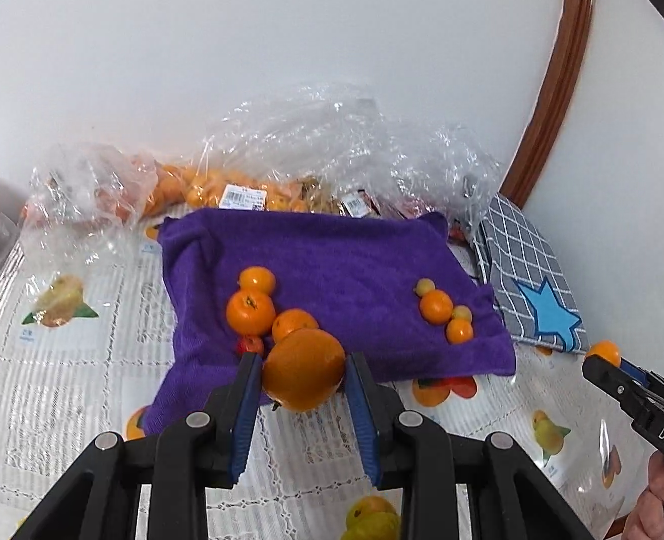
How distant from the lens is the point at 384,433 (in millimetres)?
73

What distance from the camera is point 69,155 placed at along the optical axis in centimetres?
24.9

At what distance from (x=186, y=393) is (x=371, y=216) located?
13.54 inches

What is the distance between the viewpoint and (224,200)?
38.2 cm

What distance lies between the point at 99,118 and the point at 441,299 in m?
0.532

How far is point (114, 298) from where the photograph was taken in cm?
24.5

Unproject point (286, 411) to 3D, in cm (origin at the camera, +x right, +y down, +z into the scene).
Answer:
(-3.5, 11.1, 22.4)

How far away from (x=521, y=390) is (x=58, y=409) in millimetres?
470

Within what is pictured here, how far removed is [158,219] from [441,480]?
0.398 m

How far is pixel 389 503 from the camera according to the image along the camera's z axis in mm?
183

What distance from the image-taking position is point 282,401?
11.5 centimetres

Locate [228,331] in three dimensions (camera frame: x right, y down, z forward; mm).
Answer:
(-87, 52, 246)

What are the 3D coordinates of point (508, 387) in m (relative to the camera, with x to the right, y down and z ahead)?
(0.211, 0.135, 0.304)

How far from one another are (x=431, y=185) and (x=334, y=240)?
0.185 meters

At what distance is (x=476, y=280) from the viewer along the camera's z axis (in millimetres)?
445

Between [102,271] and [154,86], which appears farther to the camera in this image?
[154,86]

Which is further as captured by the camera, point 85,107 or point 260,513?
point 85,107

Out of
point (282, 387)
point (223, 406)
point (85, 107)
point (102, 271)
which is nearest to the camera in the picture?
point (223, 406)

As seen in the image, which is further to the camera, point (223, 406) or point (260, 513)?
point (260, 513)

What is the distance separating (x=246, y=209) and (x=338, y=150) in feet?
0.595

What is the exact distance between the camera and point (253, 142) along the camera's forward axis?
0.403 meters

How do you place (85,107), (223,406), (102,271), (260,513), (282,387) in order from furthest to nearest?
1. (85,107)
2. (102,271)
3. (260,513)
4. (282,387)
5. (223,406)

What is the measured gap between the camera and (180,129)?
0.386 m
